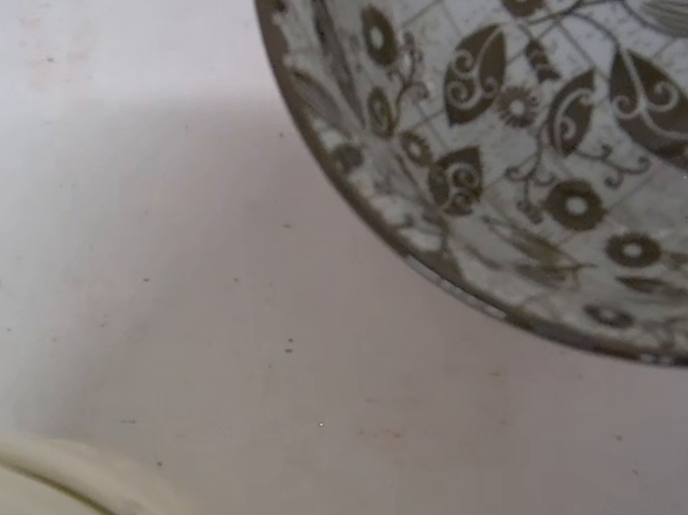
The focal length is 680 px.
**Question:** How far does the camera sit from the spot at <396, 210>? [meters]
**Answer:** Roughly 0.094 m.

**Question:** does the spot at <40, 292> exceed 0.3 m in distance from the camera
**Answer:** Nope.

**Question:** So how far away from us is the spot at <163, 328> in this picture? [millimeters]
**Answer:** Roughly 149 mm.

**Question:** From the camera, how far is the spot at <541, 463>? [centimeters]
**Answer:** Roughly 13.5 cm.

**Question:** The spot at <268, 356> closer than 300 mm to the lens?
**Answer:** Yep.

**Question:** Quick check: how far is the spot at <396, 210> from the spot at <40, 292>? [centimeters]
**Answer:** Roughly 9.9 cm.

